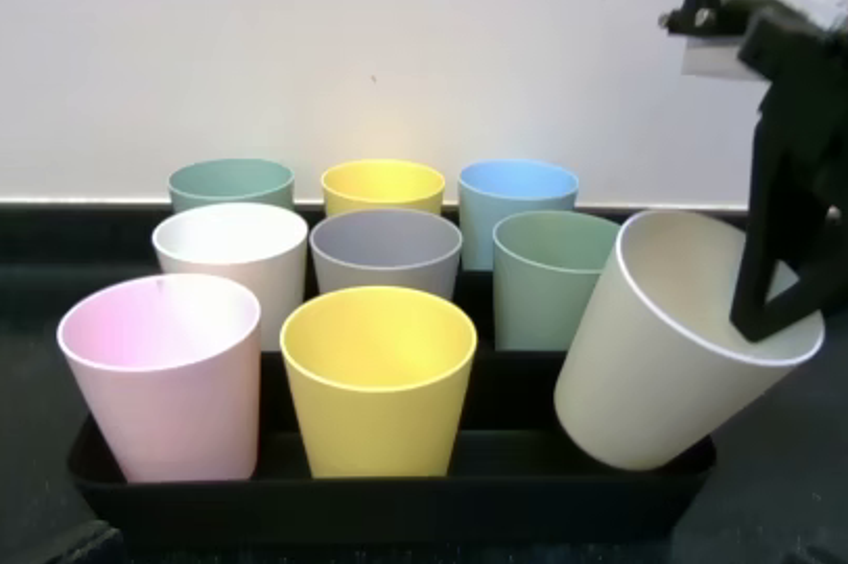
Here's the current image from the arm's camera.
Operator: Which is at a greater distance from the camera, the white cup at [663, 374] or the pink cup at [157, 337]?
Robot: pink cup
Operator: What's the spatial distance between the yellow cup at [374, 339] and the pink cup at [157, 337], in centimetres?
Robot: 9.5
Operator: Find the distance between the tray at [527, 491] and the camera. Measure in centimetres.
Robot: 26.4
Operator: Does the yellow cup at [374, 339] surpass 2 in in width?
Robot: yes
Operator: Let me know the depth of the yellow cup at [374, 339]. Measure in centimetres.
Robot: 29.5
